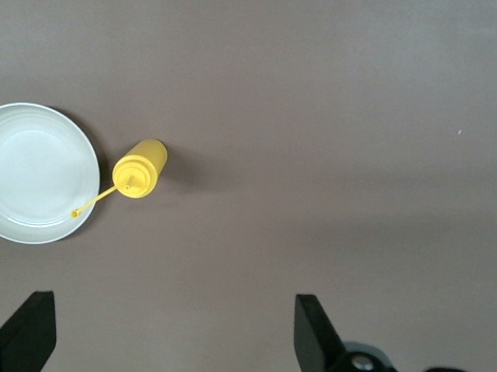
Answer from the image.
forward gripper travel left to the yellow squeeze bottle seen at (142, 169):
27.3 centimeters
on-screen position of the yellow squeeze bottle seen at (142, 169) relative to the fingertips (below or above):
above
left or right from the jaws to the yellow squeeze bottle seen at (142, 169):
left
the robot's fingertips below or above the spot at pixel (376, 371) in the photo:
above
